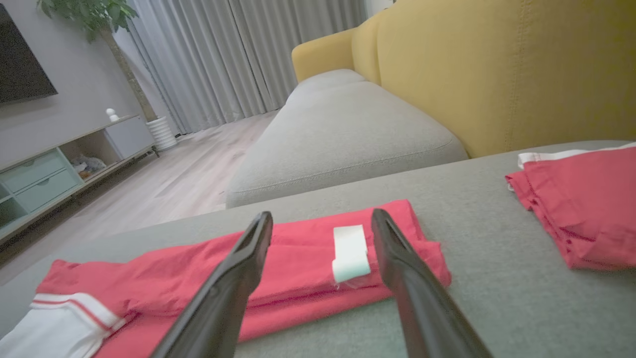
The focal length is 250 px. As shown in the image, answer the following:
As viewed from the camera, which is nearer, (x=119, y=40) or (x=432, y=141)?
(x=432, y=141)

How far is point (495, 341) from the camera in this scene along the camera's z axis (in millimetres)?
138

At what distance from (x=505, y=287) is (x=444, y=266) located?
4.6 centimetres

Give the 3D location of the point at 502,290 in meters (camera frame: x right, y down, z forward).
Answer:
(0.124, 0.062, 0.162)

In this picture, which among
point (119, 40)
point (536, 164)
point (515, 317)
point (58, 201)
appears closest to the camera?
point (515, 317)

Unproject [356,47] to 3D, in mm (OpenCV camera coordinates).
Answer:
(307, -1225, 1963)

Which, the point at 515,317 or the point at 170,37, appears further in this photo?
the point at 170,37

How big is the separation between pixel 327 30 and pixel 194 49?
5.681ft

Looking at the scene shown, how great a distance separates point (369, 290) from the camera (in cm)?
17.8

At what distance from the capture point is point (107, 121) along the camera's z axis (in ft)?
8.162

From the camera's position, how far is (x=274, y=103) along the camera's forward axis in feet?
11.273

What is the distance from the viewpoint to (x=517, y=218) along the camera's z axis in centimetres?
21.3

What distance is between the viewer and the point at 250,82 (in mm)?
3306

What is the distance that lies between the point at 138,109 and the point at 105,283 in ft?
11.468

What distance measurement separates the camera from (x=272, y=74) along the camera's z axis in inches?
128.18

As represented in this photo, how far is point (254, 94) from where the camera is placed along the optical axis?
338.3 cm

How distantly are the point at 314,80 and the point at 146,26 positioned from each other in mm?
2620

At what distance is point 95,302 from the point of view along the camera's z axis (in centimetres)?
21.9

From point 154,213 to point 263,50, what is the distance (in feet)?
8.626

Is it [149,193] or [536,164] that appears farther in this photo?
[149,193]

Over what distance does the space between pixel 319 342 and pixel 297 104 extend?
3.627 ft

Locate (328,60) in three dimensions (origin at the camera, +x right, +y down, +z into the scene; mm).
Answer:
(96, -1366, 2408)

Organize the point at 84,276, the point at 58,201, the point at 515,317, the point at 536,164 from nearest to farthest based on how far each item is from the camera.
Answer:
1. the point at 515,317
2. the point at 536,164
3. the point at 84,276
4. the point at 58,201
